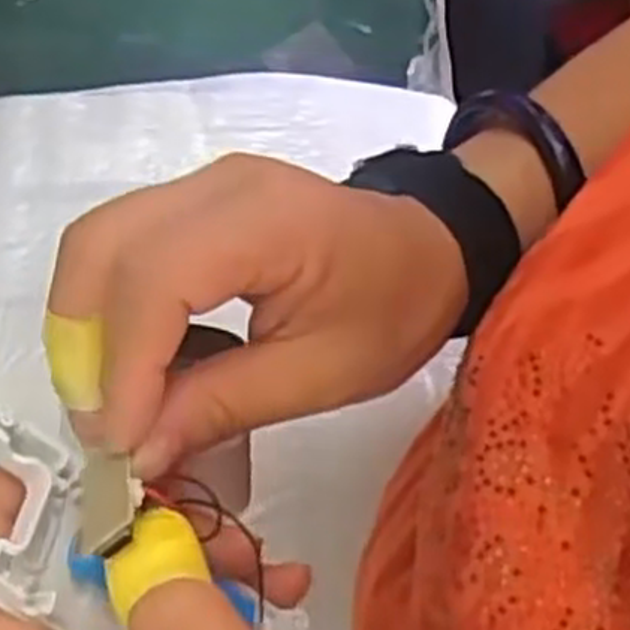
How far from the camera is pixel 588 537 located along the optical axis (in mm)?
263

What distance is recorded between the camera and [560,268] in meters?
0.272

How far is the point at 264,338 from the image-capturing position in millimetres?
283

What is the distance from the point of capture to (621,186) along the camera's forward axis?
27.2 cm

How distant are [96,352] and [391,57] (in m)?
0.424

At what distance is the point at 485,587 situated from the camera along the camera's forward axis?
26.6cm

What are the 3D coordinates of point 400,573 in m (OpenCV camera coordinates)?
(0.029, 0.089, 0.408)

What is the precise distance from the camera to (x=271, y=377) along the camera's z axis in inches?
11.00

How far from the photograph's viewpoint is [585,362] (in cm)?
26.7

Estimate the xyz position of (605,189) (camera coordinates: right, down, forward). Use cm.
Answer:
(7.2, -3.2, 27.4)

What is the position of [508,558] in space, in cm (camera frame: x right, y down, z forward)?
(4.4, 5.4, 26.5)

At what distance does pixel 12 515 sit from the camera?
0.880 feet

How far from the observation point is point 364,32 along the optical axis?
0.646 meters

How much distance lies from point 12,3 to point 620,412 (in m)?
0.509

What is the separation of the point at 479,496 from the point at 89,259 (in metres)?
0.108
